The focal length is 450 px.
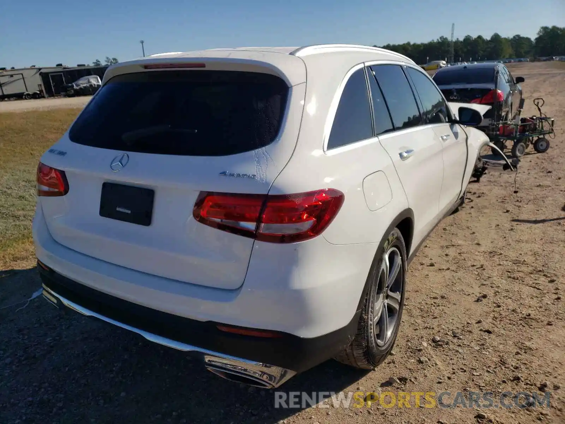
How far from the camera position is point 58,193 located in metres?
2.58

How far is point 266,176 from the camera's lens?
2025 mm

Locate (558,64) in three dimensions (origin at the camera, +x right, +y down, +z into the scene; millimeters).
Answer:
(39342, -20994, 64438)

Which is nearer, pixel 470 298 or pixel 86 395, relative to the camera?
pixel 86 395

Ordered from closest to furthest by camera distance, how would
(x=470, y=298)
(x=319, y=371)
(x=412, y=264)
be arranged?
(x=319, y=371)
(x=470, y=298)
(x=412, y=264)

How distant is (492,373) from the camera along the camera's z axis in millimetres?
2848

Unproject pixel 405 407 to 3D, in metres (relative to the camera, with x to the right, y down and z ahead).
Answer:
(0.71, 1.13, 2.61)

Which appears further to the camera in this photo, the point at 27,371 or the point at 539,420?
the point at 27,371

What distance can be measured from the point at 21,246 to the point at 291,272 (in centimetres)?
424

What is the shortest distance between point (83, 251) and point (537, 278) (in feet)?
12.2

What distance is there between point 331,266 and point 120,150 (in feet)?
4.13

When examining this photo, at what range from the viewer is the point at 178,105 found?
7.94ft

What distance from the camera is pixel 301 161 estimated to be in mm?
2125

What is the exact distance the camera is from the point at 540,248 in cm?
466

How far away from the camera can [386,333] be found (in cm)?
293

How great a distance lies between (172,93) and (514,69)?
62280 millimetres

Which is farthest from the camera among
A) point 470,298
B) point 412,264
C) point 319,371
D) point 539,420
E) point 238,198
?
point 412,264

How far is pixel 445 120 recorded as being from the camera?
4.34 meters

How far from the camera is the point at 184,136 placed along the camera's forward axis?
2277 mm

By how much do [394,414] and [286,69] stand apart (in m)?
2.00

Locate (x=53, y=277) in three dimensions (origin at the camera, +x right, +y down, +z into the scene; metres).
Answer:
(-1.34, 0.39, 2.64)

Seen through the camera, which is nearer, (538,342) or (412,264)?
(538,342)

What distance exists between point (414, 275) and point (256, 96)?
270cm
